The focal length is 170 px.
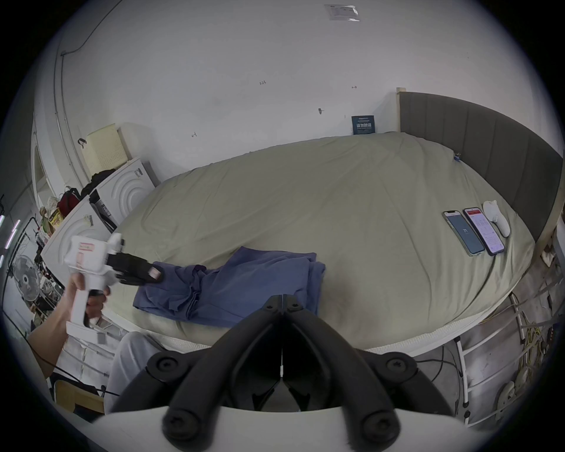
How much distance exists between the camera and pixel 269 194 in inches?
20.81

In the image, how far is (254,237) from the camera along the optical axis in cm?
39.3

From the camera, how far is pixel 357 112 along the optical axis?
935 mm

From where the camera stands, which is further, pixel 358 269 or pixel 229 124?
pixel 229 124

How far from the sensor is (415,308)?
190 millimetres

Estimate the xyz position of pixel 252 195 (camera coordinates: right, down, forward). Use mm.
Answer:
(-102, -104, 556)

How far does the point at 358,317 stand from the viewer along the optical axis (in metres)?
0.21

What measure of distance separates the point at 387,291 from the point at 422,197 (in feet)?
1.03

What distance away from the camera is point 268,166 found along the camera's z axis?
2.462 ft

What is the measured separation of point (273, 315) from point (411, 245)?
1.075 feet

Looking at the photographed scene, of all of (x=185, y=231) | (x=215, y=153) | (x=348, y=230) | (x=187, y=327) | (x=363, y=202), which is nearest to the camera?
(x=187, y=327)

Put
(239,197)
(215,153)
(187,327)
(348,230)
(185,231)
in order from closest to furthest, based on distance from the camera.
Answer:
1. (187,327)
2. (348,230)
3. (185,231)
4. (239,197)
5. (215,153)

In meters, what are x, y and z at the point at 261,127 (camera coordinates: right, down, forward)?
(-0.156, -0.716, 1.073)

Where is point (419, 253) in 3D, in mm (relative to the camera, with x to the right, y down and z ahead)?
(269, 54, 255)

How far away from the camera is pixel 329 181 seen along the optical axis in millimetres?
513

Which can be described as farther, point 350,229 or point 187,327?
point 350,229

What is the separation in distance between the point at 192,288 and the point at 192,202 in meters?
0.47

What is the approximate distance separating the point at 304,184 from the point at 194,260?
39.6 centimetres

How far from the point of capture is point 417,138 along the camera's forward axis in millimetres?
655

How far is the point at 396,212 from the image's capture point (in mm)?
346

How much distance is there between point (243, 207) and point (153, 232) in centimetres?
42.6

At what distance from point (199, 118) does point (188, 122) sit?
0.11 metres

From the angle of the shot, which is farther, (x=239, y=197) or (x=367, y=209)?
(x=239, y=197)
